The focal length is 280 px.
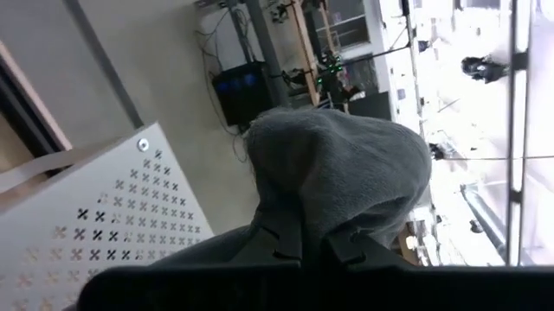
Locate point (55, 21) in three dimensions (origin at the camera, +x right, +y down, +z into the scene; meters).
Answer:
(-1.054, -0.648, 1.307)

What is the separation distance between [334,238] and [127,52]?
6.478ft

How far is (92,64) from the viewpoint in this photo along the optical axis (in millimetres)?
1437

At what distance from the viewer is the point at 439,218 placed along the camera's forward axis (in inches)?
182.26

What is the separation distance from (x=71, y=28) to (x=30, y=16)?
0.562 feet

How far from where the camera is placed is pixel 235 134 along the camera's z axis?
2.775 metres

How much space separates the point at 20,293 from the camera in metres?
0.138

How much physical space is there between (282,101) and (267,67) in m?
0.340

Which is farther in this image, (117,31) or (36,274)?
(117,31)

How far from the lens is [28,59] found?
3.811 feet

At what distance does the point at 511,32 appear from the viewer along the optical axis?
2027mm

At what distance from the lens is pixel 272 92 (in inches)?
98.45

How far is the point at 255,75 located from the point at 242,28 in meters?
0.603

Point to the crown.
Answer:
(346,168)

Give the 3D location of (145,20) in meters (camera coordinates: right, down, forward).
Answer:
(-0.911, -0.943, 1.894)

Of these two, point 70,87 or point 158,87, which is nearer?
point 70,87

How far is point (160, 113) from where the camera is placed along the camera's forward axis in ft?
6.077

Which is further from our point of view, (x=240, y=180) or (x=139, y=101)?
(x=240, y=180)
